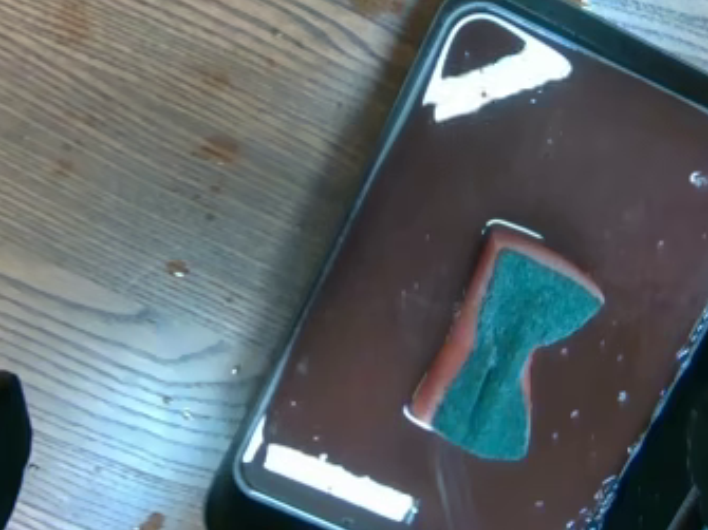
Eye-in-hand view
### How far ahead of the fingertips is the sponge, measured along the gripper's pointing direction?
0.158 m

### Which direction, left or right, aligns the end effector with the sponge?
Right

